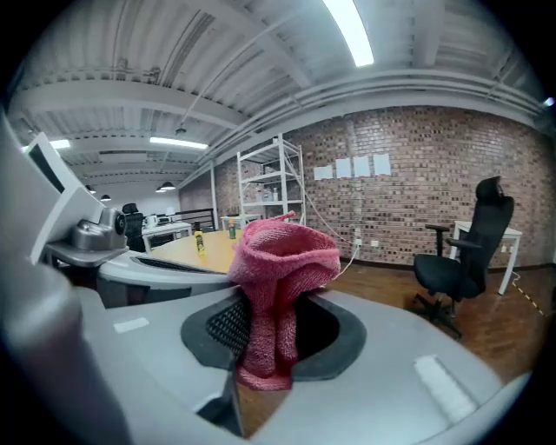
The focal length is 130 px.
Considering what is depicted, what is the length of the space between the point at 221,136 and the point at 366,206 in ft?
12.670

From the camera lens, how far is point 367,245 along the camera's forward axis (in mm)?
1758

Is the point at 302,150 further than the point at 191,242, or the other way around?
the point at 302,150

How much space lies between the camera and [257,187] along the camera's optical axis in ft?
9.690

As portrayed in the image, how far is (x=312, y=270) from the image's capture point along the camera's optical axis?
0.078 m

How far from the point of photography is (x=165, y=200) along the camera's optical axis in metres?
4.616

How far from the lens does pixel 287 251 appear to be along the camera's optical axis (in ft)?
0.294

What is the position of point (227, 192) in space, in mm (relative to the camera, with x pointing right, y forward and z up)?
(-1469, 3724, 811)

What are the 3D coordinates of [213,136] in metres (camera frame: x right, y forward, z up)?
(-1.768, 3.104, 2.318)

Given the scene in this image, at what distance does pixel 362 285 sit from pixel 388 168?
5.262ft

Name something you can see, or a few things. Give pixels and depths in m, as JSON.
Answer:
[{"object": "pink cloth", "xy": [281, 250], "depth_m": 0.089}]

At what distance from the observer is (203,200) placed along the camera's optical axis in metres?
4.805

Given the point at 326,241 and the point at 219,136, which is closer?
the point at 326,241

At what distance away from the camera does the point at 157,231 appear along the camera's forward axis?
5.358 feet

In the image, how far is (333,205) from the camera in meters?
2.013

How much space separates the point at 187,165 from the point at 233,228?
17.067 feet

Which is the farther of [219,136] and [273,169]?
[219,136]

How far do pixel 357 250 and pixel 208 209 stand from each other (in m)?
4.228
